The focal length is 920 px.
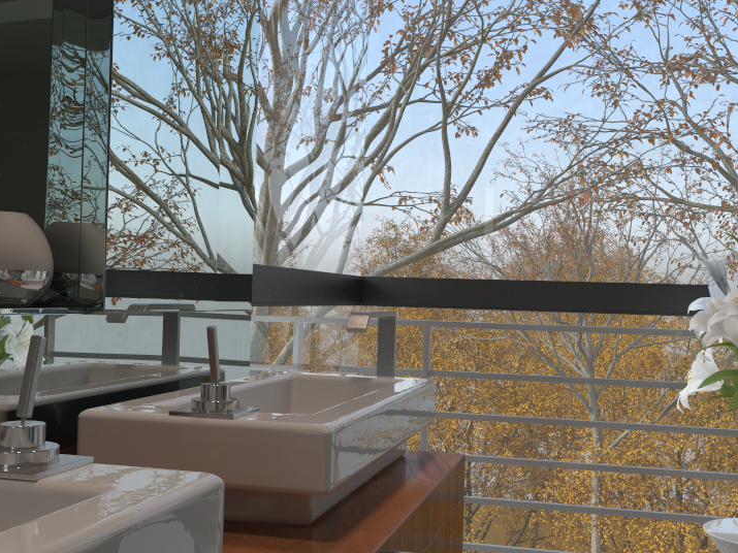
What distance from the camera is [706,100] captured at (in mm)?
4455

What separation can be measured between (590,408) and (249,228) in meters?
34.9

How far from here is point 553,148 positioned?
4.89m

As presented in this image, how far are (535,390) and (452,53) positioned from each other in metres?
39.3

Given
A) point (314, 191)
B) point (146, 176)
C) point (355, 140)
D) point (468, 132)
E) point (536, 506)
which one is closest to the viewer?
point (146, 176)

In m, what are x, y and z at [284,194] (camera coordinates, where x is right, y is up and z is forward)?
(-0.37, 0.36, 4.06)

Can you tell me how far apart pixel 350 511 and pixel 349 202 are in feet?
46.7

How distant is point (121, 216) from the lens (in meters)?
1.38

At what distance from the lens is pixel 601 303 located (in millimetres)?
2719

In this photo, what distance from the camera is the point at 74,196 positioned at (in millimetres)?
1359

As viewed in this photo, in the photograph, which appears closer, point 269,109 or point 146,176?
point 146,176

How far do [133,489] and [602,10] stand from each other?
4757 mm

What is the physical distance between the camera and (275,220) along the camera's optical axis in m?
12.5

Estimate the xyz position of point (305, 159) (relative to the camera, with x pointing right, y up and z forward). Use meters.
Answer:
(-0.96, 1.76, 13.83)

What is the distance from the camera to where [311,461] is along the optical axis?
1.12m

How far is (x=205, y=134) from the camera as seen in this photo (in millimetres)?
1667

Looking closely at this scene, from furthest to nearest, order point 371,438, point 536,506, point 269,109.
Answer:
point 269,109
point 536,506
point 371,438

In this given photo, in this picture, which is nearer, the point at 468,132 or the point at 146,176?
the point at 146,176

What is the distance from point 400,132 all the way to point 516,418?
278 centimetres

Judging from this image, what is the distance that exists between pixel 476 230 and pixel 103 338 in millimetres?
13645

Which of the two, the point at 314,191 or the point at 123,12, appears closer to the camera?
the point at 123,12

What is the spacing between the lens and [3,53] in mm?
1396

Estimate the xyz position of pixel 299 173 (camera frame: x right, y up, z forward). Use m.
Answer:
(-0.31, 0.47, 4.18)
